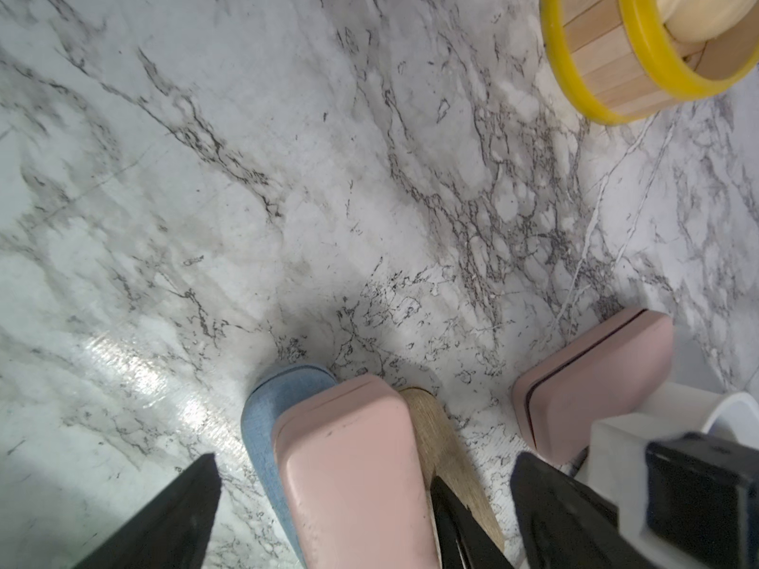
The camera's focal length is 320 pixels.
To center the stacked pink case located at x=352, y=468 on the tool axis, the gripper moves 3 mm to the left and 53 mm down.
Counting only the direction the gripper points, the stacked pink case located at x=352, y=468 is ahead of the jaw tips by 38 mm.
